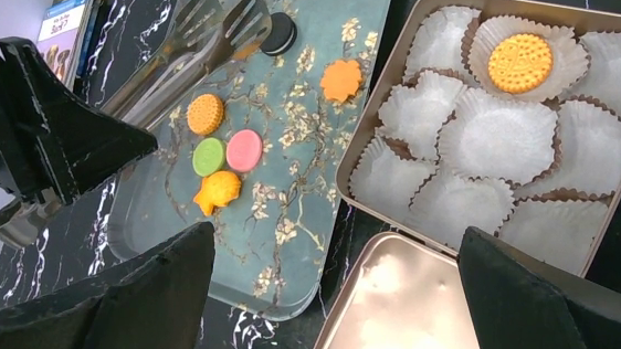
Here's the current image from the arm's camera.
Suppose wrapping paper unrolled sideways across the frame reached the white pleated paper cup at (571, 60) first and the round yellow-orange cookie at (206, 109) second. Which edge, right or left, did it start at?
(a) right (b) left
-> a
If this photo were mirrored horizontally, which would appear on the left, the white pleated paper cup or the round yellow-orange cookie at (206, 109)?
(a) the round yellow-orange cookie (b) the white pleated paper cup
-> b
